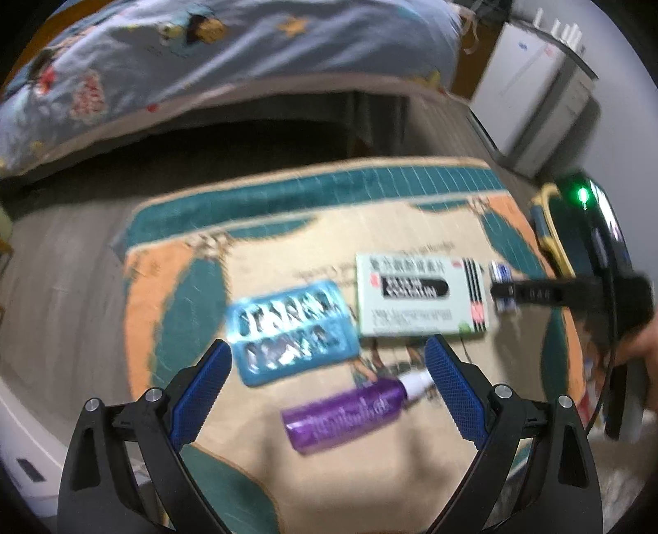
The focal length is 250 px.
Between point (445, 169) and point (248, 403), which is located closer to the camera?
point (248, 403)

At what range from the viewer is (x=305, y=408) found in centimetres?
15.3

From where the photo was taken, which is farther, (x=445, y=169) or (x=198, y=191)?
(x=445, y=169)

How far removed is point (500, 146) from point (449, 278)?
2.833 ft

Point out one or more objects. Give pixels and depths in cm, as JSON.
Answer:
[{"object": "purple tube", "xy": [350, 415], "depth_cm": 14.8}]

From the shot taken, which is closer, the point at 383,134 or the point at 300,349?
the point at 300,349

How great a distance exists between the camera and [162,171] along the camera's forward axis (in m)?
0.555

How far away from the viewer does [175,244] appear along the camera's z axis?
8.55 inches

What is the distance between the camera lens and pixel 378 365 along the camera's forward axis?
0.194 metres

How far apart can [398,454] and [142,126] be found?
69.8 cm

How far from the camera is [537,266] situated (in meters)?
0.253

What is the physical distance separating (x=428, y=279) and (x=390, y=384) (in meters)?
0.096

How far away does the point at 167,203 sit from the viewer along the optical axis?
0.230 meters

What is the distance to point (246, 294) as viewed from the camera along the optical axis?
0.679ft

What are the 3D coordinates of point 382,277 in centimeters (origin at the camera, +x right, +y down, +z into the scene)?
(4.4, 0.5, 20.7)

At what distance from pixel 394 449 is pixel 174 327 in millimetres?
209

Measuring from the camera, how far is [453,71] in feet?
0.945

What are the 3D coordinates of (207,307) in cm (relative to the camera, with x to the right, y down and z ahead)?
(-10.4, 3.1, 19.7)
